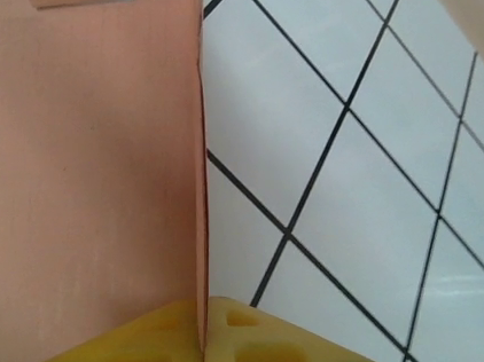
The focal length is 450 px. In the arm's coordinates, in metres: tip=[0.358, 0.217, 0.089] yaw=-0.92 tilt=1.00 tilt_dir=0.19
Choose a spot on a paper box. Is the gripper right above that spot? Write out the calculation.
Paper box: at (9, 165)
Spot straight below the gripper: (72, 332)
Offset right in the picture ≈ -0.035 m
Offset up in the picture ≈ 0.039 m
Picture right, in the arm's axes = (cos(yaw), sin(yaw)) = (cos(-0.92), sin(-0.92)) = (0.606, -0.796)
Picture up, in the arm's axes = (-sin(yaw), cos(yaw)) = (0.796, 0.606)
Move = offset right × picture right + offset up × picture up = -0.035 × (0.606, -0.796) + 0.039 × (0.796, 0.606) = (0.010, 0.051) m
Target = tip + move = (0.358, 0.217) + (0.010, 0.051) = (0.368, 0.268) m
Length of the move = √(0.010² + 0.051²) = 0.052 m
Lined up (within 0.02 m)? 0.052 ≥ 0.02, so no
